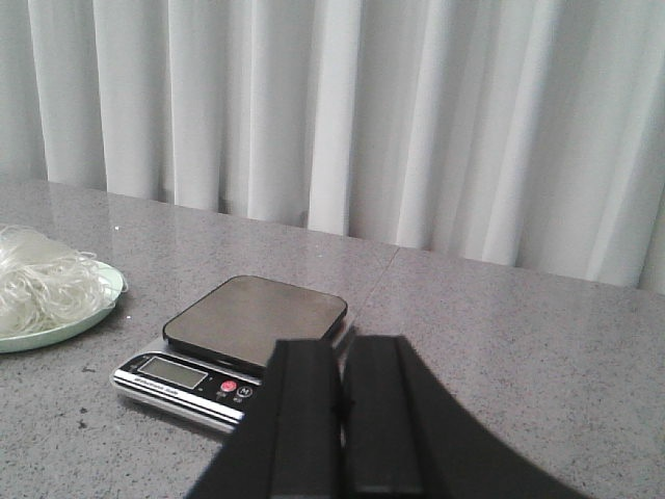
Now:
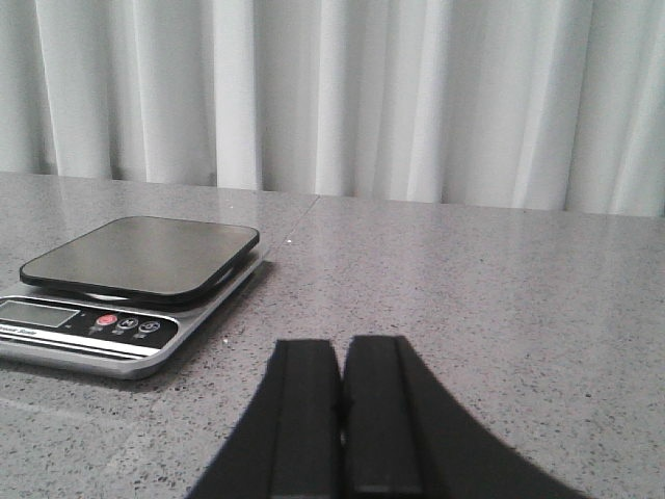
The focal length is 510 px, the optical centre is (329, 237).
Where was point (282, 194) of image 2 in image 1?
[365, 243]
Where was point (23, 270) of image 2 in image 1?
[166, 330]
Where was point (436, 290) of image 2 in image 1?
[499, 376]
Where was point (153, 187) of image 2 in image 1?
[253, 225]
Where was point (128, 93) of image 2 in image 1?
[239, 138]
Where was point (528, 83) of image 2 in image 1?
[613, 164]
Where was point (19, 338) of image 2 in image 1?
[165, 396]
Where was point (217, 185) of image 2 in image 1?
[308, 226]
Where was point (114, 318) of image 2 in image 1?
[234, 385]
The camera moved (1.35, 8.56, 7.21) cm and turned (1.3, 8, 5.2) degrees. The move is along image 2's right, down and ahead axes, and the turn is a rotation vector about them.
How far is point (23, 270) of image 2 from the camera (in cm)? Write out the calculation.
Same point in image 1: (166, 330)
Lens distortion: small
Corrected for the turn = (166, 330) rotated by (-1.3, -8, -5.2) degrees = (93, 366)
Disparity in y = 366 - 270 = 96 px
Pixels from centre = 366 - 237 = 129 px
Depth = (focal length * move down - pixels from centre * move ahead) / disparity = (510 * 8.56 - 129 * 7.21) / 96 = (4365.6 - 930.09) / 96 = 3435.51 / 96 = 35.8 cm
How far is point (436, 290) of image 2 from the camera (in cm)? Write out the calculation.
Same point in image 1: (499, 376)
Lens distortion: small
Corrected for the turn = (499, 376) rotated by (-1.3, -8, -5.2) degrees = (436, 371)
Disparity in y = 371 - 290 = 81 px
Pixels from centre = 371 - 237 = 134 px
Depth = (focal length * move down - pixels from centre * move ahead) / disparity = (510 * 8.56 - 134 * 7.21) / 81 = (4365.6 - 966.14) / 81 = 3399.46 / 81 = 42.0 cm
